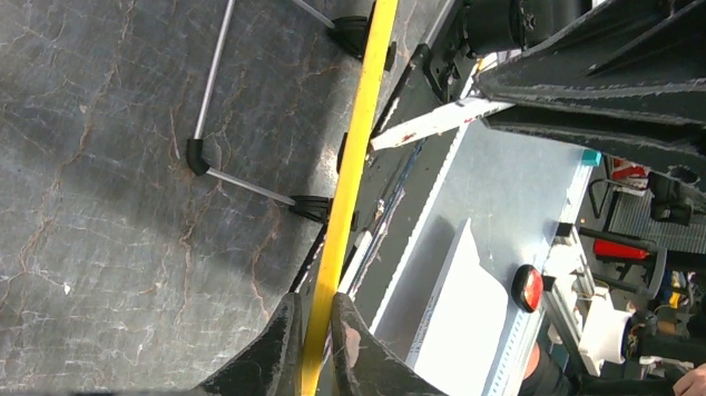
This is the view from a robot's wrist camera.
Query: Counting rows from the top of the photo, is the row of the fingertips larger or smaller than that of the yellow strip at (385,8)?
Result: Larger
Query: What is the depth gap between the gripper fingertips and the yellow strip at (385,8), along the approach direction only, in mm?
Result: 66 millimetres
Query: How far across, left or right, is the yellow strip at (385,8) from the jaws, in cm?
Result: Right 2.2 centimetres
